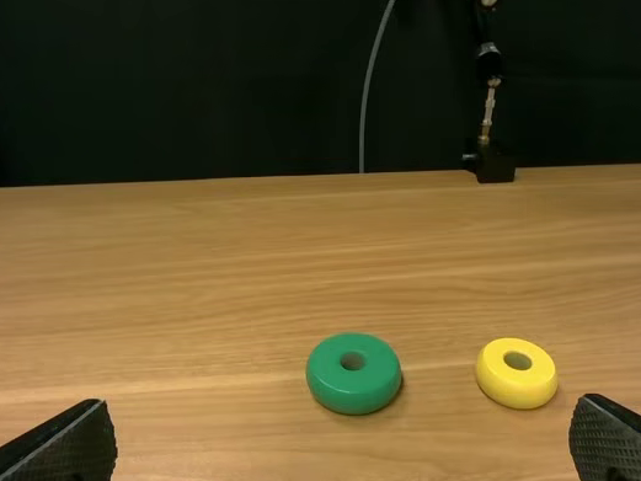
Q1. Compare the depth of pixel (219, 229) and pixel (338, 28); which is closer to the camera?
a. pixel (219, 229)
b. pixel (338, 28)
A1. a

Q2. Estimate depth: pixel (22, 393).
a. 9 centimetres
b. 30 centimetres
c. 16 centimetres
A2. b

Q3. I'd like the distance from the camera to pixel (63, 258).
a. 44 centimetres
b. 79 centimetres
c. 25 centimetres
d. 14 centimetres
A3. a

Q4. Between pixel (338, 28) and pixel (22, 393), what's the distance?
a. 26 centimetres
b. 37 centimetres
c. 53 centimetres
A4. c

